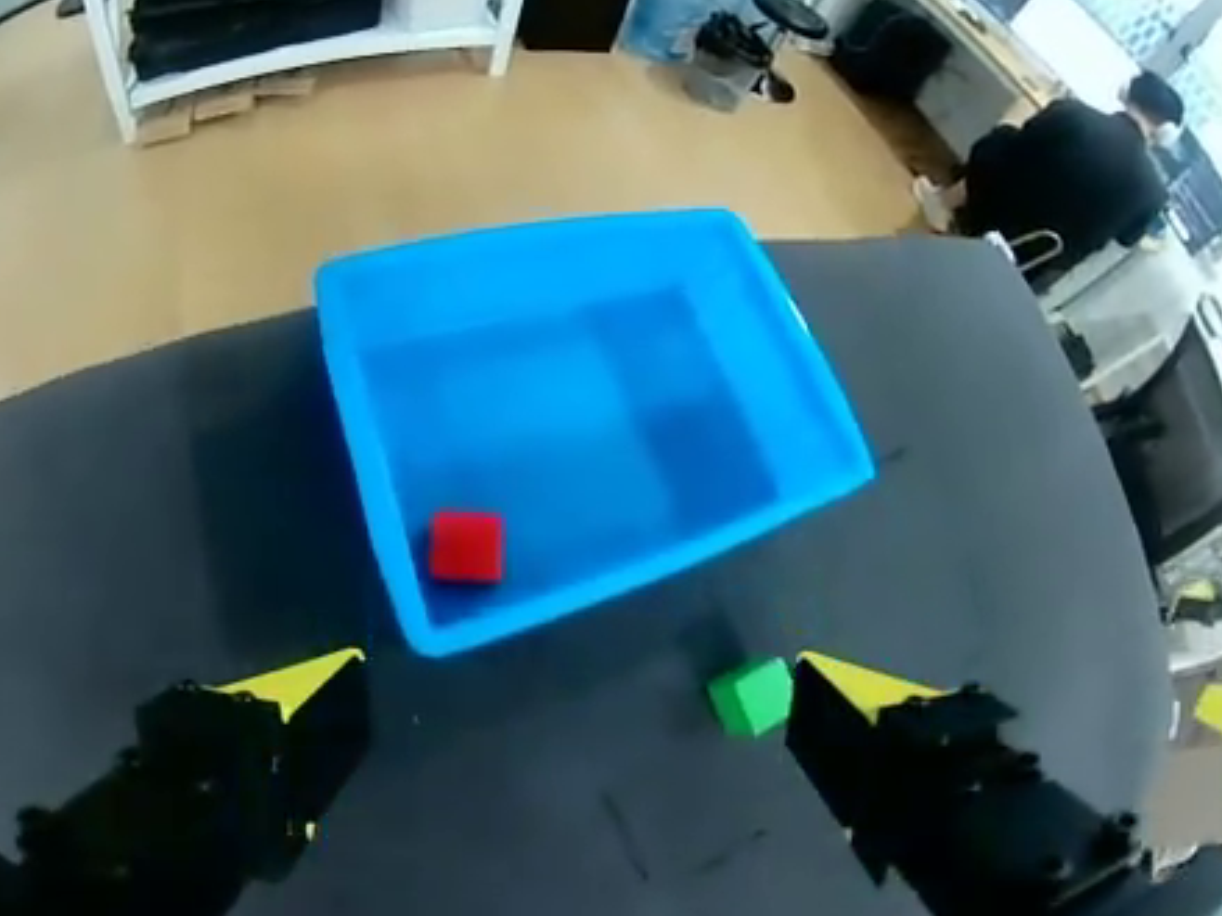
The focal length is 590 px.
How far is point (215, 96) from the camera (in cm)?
112.9
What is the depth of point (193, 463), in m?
0.250
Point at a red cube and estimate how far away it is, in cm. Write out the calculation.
Location: (466, 547)
Edge pixels: (427, 548), (502, 548)
Apparent size = 502 - 427 = 75 px
Physical size ≈ 3.1 cm
Depth = focal length × physical size / apparent size = 590 × 3.1 / 75 = 24.4 cm
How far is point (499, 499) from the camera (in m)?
0.279
